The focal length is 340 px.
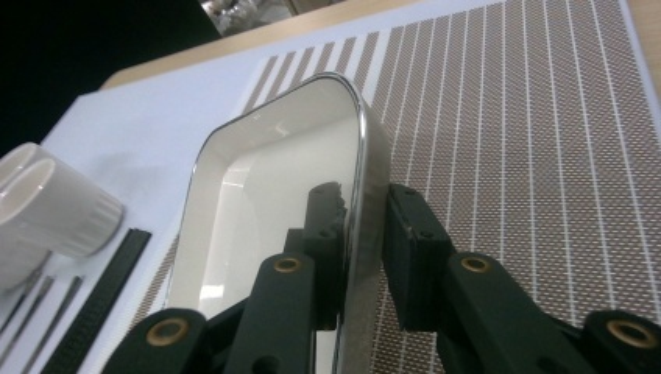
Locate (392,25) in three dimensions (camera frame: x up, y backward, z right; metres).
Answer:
(0.145, -0.302, 0.055)

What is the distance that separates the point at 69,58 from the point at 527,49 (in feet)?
4.463

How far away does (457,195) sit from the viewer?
182 mm

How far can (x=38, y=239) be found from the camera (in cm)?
26.5

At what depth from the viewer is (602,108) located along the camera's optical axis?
177 millimetres

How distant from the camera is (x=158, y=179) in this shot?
32.1cm

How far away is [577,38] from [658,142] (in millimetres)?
89

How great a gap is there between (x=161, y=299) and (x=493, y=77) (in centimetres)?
26.7

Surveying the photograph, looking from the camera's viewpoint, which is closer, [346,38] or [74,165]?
[346,38]

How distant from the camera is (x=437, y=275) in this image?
73 mm

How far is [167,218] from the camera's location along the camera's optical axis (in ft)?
0.918

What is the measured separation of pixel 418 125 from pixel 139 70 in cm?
57.4

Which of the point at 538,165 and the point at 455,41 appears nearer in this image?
the point at 538,165

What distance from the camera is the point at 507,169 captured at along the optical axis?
17.9cm

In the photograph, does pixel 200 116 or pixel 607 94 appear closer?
pixel 607 94

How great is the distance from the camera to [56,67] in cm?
107.3

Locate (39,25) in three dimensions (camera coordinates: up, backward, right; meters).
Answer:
(0.496, -1.034, -0.890)
